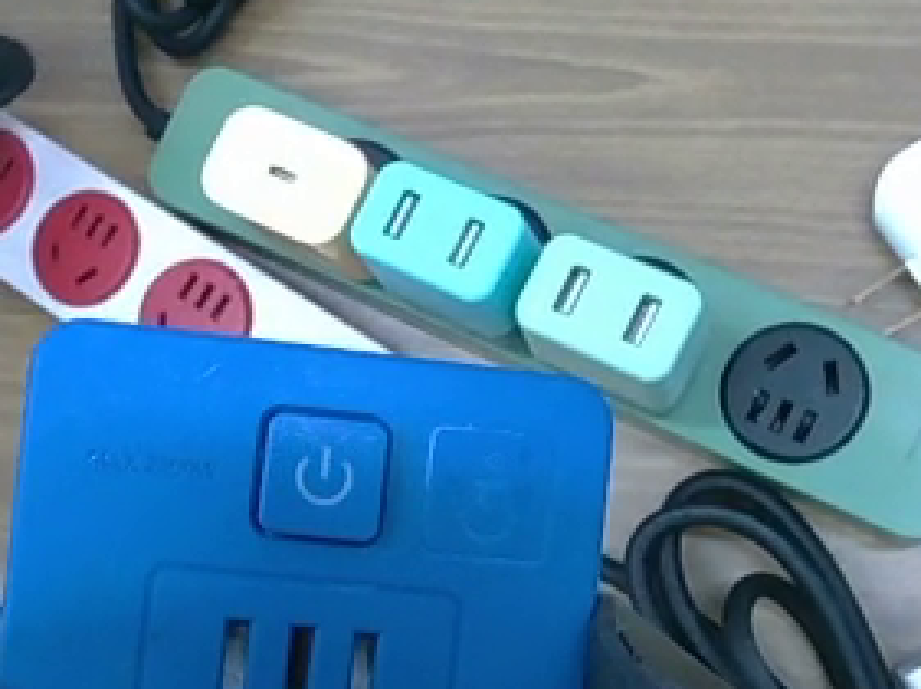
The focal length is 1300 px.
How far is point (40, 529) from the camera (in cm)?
12.4
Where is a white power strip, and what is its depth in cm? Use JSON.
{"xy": [54, 228], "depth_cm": 40.4}
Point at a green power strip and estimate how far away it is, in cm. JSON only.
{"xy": [899, 474], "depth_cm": 32.5}
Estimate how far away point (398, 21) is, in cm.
41.0
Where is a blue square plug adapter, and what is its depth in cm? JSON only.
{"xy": [296, 615], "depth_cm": 12.6}
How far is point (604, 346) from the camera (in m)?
0.302
